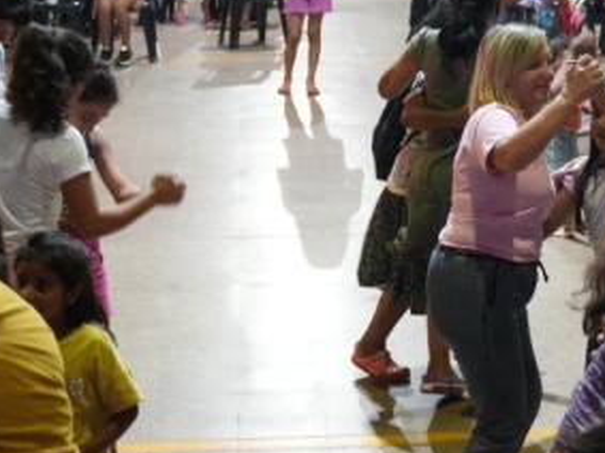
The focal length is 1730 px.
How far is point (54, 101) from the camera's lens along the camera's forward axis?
4.73 metres

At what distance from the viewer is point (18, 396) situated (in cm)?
303

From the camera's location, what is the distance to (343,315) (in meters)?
7.31

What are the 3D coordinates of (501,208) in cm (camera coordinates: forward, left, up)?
(467, -54, 5)

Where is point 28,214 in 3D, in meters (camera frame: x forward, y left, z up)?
(4.83, 0.74, 0.03)

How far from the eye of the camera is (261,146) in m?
10.7

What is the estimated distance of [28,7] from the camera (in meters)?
6.06

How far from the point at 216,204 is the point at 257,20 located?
21.9 feet

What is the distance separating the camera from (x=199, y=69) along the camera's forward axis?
13.7 meters

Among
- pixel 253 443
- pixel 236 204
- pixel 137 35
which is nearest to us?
pixel 253 443

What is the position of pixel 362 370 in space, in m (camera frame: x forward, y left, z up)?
(6.56, -0.23, -0.55)

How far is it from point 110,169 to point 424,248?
3.69ft

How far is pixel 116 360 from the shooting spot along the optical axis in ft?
14.1

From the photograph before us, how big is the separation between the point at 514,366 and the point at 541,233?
0.41m

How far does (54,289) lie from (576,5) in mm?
6191

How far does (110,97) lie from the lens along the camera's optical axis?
510 cm

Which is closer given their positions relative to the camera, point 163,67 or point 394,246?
point 394,246

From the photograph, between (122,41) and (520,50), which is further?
(122,41)

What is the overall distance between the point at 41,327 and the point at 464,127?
245 cm

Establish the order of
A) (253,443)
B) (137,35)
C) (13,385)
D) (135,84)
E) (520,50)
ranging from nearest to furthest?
(13,385), (520,50), (253,443), (135,84), (137,35)

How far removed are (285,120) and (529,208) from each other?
268 inches

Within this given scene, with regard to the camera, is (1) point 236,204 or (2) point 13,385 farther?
(1) point 236,204

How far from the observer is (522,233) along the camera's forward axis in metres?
4.71
